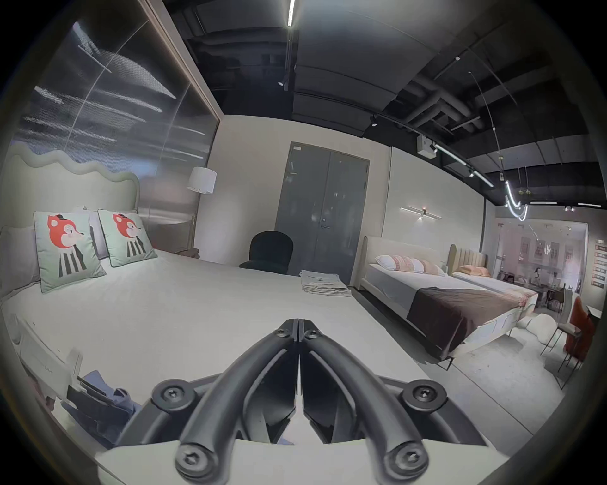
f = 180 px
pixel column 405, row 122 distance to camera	2.09 m
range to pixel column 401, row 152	2.94 m
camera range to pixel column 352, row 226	3.00 m
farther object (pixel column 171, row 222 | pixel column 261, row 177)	Pixel column 261, row 177
